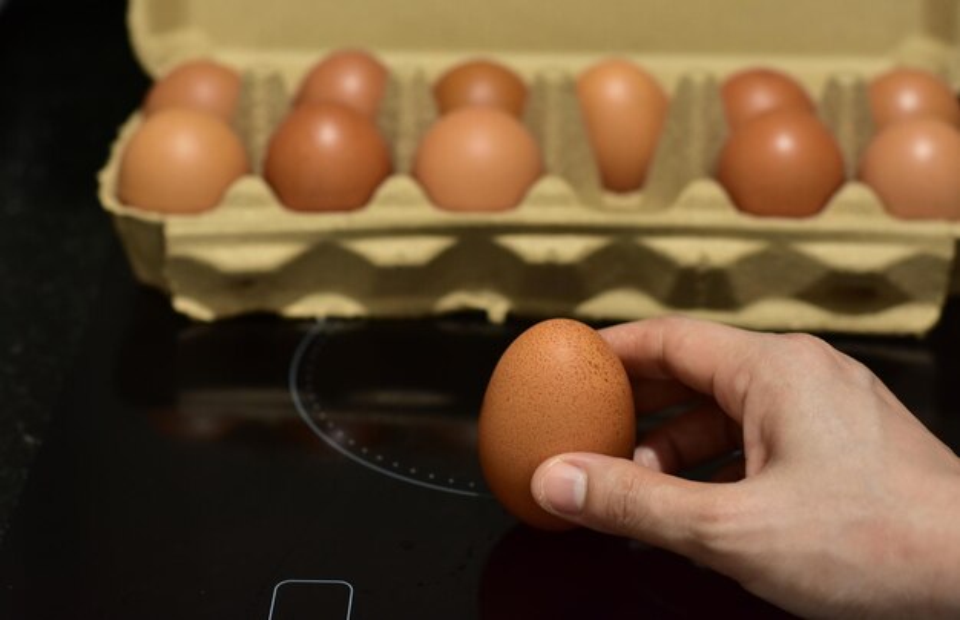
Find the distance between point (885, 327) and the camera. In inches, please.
24.2 inches

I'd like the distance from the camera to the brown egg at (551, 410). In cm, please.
49.0 centimetres

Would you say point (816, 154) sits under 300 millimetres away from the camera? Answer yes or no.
No

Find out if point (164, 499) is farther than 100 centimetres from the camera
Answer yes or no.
No

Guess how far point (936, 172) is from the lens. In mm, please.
603 millimetres

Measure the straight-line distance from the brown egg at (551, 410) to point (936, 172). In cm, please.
18.8 centimetres

